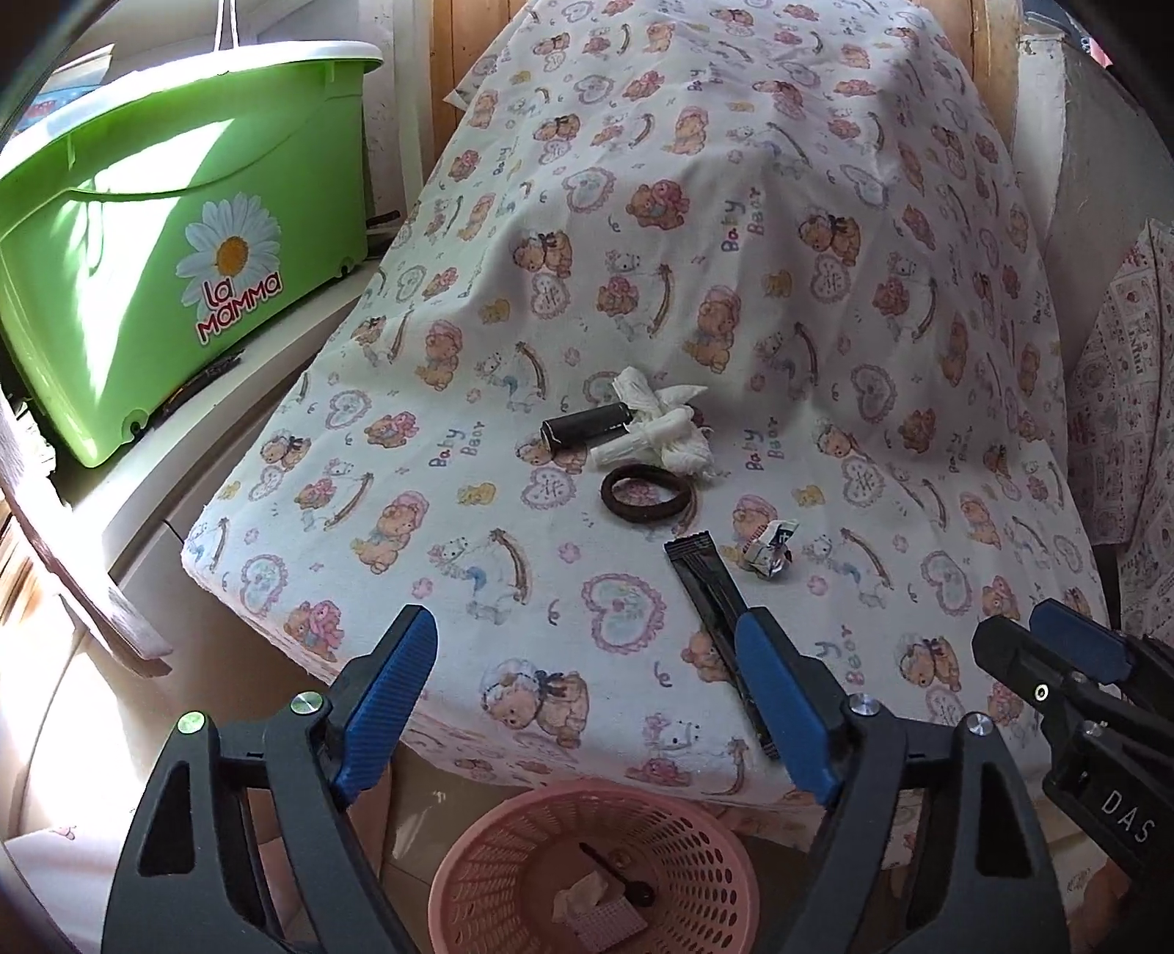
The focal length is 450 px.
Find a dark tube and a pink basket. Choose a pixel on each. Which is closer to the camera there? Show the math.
Dark tube: pixel (582, 428), depth: about 23.4 cm
Pink basket: pixel (594, 873), depth: about 36.7 cm
Compare the depths: 23.4 < 36.7
Closer: dark tube
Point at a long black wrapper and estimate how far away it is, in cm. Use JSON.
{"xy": [708, 587], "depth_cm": 17.3}
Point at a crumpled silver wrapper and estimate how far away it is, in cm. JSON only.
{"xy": [770, 547], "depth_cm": 17.5}
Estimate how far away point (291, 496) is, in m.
0.210
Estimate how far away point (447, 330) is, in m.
0.254
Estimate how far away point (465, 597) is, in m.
0.174
